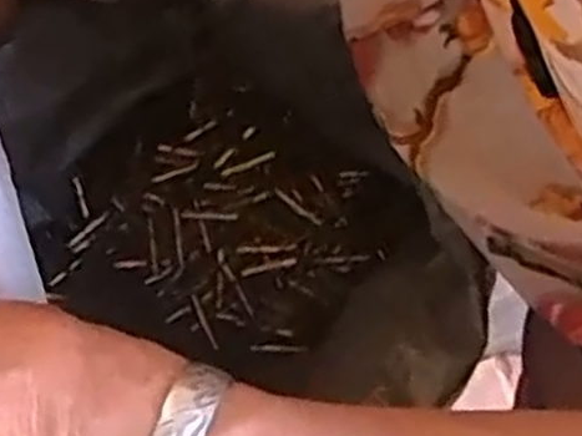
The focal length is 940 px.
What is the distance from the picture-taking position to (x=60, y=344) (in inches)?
11.77

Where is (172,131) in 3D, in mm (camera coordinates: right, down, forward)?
(-86, -63, 679)

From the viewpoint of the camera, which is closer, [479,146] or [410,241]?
[479,146]

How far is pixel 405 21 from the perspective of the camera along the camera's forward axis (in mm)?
379

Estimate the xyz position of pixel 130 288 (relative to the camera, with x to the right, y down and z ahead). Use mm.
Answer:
(-116, 50, 674)

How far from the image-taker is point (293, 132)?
0.659 metres

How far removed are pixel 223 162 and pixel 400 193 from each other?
12.5 centimetres

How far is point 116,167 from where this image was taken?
2.214 ft

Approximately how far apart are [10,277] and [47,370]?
0.080 meters

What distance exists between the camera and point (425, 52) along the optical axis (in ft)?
1.234

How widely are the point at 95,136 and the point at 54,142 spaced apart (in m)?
0.028

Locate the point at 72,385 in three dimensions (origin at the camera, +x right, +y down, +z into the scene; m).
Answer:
(-0.068, 0.052, 0.292)

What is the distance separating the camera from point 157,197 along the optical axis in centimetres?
66.5

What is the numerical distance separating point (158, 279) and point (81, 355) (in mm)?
372

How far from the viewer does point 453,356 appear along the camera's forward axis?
489mm

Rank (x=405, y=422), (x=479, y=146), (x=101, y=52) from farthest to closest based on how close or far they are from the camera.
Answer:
(x=101, y=52)
(x=479, y=146)
(x=405, y=422)

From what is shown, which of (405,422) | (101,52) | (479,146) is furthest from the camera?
(101,52)

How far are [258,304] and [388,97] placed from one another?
289 millimetres

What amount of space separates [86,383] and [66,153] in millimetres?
362

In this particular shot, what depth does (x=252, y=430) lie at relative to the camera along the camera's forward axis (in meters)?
0.284

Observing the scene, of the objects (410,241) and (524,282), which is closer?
(524,282)

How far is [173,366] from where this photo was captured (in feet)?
0.976

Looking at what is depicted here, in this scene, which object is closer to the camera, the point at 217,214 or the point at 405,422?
the point at 405,422
